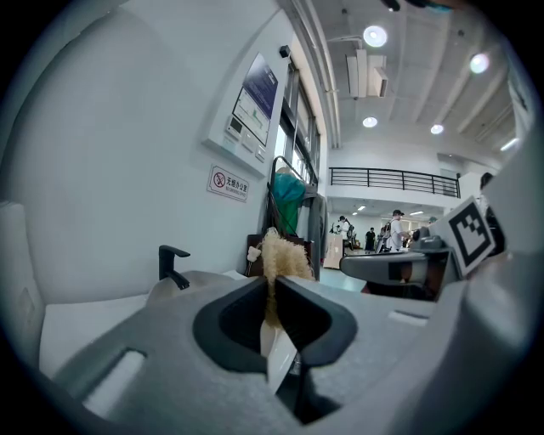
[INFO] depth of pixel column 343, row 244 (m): 3.35
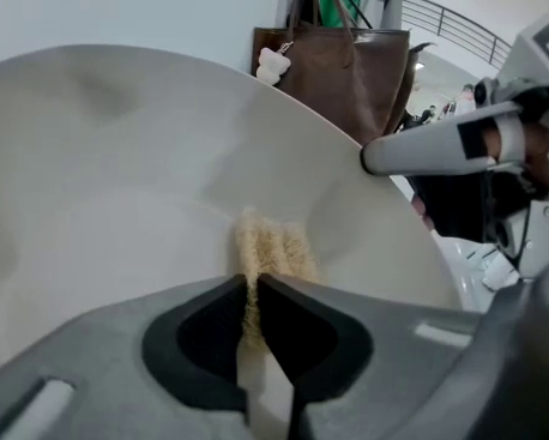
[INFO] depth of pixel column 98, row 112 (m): 0.08
